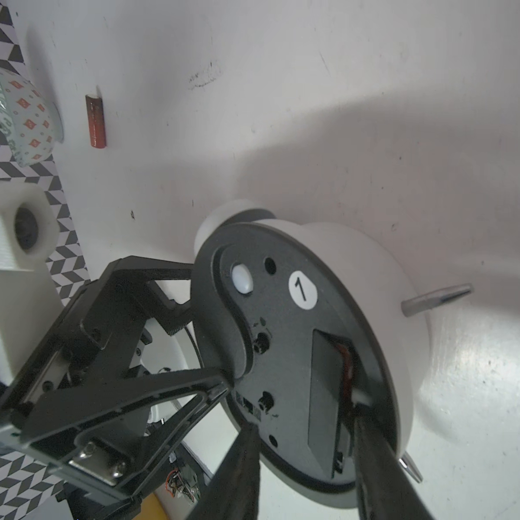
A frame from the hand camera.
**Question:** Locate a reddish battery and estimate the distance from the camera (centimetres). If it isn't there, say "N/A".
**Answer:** 347,366, 9 cm

